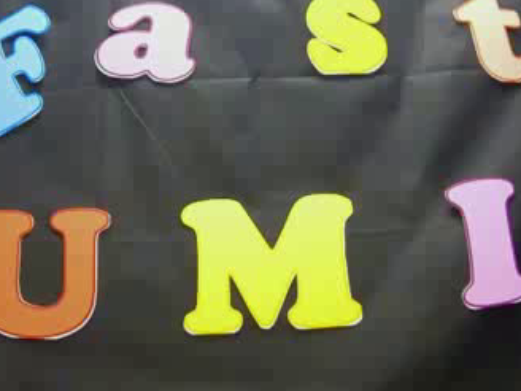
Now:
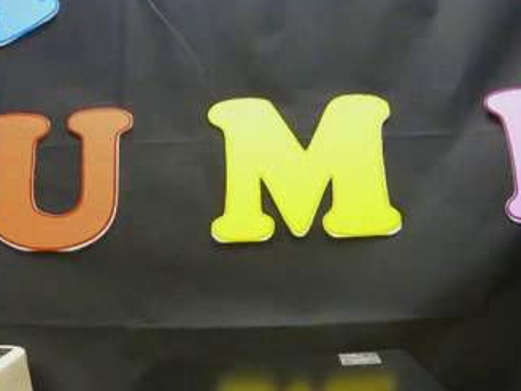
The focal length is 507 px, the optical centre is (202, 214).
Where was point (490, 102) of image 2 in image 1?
[450, 195]
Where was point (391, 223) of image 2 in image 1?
[352, 315]
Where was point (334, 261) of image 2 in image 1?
[298, 350]
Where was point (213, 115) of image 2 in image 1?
[186, 215]
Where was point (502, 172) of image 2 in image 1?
[460, 262]
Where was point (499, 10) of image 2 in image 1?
[462, 100]
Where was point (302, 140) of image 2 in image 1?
[269, 239]
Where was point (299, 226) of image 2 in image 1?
[266, 319]
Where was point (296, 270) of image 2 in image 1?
[263, 359]
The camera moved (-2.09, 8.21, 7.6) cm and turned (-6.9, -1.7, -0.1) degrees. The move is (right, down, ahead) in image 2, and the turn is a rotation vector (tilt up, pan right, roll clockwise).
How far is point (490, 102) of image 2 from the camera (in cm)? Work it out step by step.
Match in image 1: (450, 195)
Lens distortion: too large to triangulate
Depth ≈ 78.7 cm
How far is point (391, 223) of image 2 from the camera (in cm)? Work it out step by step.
Match in image 1: (352, 315)
Lens distortion: too large to triangulate
Depth ≈ 80.3 cm
